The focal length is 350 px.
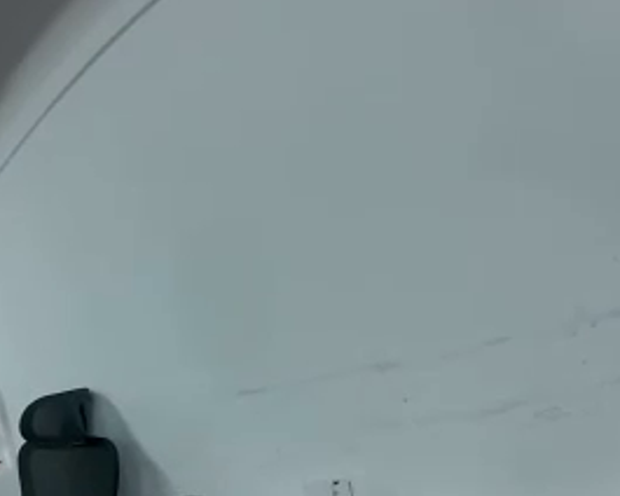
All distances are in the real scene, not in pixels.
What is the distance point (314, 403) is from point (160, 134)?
2.425 ft

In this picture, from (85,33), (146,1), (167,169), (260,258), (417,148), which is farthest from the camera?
(85,33)

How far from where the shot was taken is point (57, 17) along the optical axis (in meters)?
1.126

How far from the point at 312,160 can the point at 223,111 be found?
0.253m

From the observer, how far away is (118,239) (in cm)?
86.9

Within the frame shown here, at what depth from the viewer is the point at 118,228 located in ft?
2.863

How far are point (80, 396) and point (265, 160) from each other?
2.665ft

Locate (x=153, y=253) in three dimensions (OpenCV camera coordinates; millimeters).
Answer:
(-381, 4, 823)

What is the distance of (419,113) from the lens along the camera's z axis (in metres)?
0.664

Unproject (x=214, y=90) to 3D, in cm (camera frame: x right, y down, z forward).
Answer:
(-20.4, -37.9, 81.1)

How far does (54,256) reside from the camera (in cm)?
96.8

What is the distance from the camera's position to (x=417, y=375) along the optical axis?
0.607 m

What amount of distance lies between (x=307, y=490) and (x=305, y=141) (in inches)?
25.88

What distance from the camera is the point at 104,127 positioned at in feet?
3.062

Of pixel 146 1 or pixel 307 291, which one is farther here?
pixel 146 1

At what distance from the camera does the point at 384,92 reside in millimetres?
688

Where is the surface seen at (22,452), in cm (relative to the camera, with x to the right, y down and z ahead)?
(-93.0, 67.2, 77.6)

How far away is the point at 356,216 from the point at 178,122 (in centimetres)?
49.6

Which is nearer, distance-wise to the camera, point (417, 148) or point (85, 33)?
point (417, 148)

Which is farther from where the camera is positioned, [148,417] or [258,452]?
[148,417]

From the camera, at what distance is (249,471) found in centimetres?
66.9

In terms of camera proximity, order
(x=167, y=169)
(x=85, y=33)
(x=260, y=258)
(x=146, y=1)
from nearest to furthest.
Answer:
(x=260, y=258)
(x=167, y=169)
(x=146, y=1)
(x=85, y=33)

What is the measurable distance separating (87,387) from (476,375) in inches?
39.67
